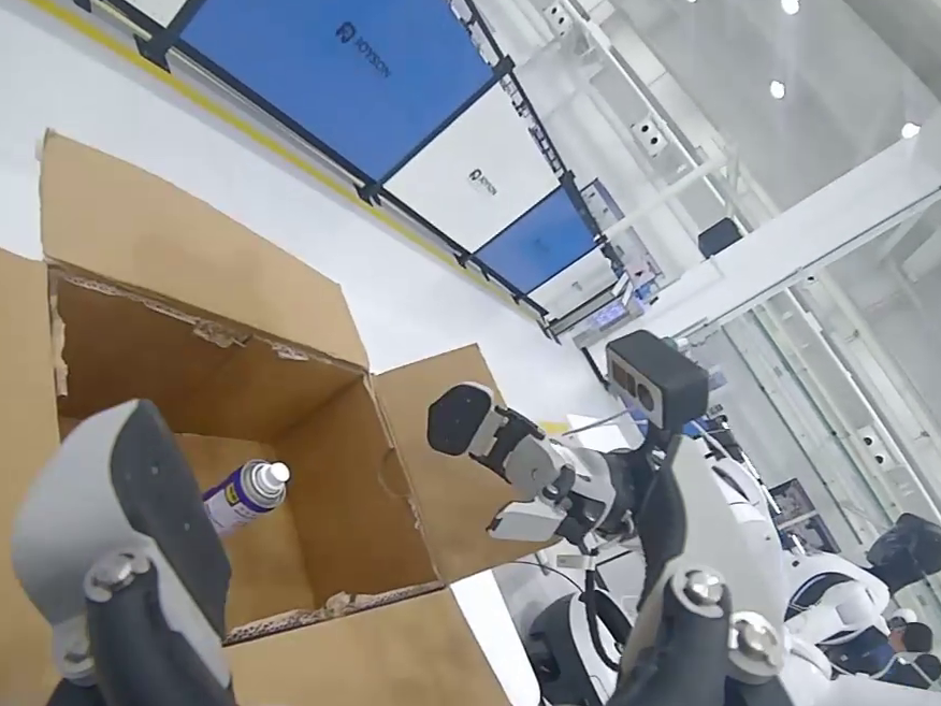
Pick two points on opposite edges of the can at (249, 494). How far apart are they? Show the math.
Physical size ≈ 4.4 cm
Edges: (236, 470), (261, 516)
Size in pixels = √((261 − 236)² + (516 − 470)²) = 52 px
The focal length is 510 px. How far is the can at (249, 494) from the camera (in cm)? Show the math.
Depth = focal length × physical size ÷ size in pixels = 510 × 4.4 ÷ 52 = 43.2 cm
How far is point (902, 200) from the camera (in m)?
4.226
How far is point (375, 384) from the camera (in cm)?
53.2
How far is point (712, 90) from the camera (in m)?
5.574
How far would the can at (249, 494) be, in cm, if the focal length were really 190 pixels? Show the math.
Depth = focal length × physical size ÷ size in pixels = 190 × 4.4 ÷ 52 = 16.1 cm
